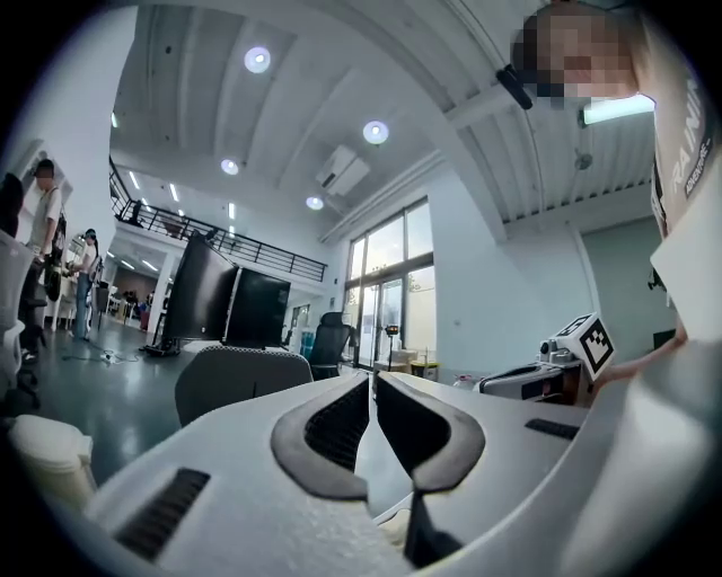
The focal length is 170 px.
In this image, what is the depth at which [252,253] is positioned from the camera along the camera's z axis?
17.450 ft

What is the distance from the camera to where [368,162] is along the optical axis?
4.32m

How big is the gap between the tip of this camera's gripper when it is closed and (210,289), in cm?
97.1

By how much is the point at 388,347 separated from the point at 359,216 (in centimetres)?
421.4

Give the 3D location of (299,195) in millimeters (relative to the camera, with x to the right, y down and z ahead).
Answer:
(-2583, -3597, 5867)

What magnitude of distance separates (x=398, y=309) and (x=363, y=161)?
4.27m

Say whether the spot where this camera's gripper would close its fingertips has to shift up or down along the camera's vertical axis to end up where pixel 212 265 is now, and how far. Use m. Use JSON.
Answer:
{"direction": "up", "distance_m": 0.168}

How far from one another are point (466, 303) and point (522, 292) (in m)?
0.86

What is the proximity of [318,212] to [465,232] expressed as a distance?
19.185 feet

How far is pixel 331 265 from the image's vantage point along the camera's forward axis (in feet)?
21.44

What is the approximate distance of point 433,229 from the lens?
3.31 m

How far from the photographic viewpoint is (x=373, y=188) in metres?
5.17

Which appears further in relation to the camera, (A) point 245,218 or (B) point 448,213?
(A) point 245,218

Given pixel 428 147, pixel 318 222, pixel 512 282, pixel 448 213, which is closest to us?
pixel 512 282

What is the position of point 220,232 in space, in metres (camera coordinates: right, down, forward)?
(-5.145, -1.972, 4.787)

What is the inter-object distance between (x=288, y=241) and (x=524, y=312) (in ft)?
22.75

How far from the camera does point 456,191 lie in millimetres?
3039

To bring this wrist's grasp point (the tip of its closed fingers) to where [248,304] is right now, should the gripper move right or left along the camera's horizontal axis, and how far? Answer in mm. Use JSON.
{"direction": "left", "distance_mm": 745}

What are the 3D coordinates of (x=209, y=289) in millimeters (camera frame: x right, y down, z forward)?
(-776, 3, 669)

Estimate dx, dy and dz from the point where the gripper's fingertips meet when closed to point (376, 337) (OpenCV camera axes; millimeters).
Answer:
(234, 1171, 4030)

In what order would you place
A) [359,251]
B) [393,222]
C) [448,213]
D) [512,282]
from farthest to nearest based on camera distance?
1. [359,251]
2. [393,222]
3. [448,213]
4. [512,282]

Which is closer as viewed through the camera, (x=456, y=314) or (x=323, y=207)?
(x=456, y=314)

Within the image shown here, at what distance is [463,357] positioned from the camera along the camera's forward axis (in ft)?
7.56

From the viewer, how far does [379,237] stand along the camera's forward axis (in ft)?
17.18

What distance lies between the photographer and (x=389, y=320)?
4016 mm

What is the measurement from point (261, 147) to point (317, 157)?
1.87 m

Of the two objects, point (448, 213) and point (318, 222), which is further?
point (318, 222)
